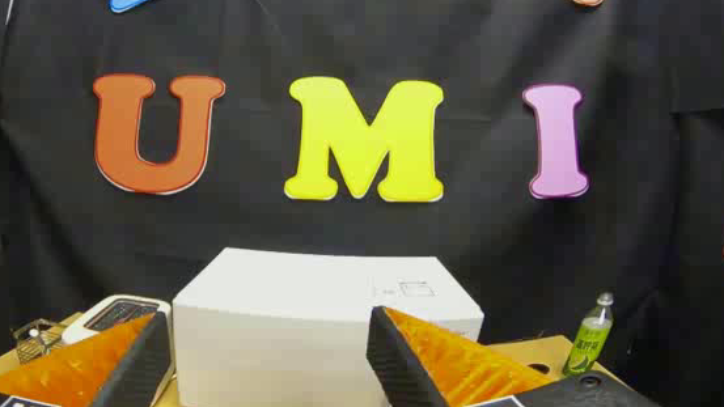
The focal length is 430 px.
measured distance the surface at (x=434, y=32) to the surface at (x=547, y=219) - 21.1 inches
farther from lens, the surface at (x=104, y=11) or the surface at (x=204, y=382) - the surface at (x=104, y=11)
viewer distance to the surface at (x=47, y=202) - 29.0 inches
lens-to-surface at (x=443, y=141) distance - 34.2 inches
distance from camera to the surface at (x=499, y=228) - 34.4 inches
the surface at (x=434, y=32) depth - 33.5 inches
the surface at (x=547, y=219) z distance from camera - 35.1 inches
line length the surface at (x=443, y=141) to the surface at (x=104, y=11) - 33.1 inches
